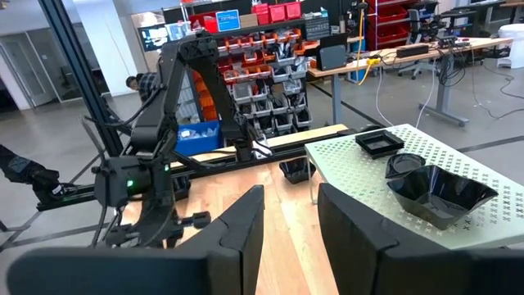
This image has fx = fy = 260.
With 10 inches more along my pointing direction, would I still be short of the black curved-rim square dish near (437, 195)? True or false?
False
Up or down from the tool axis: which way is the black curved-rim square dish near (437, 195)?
Down
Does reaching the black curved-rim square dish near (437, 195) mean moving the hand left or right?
right
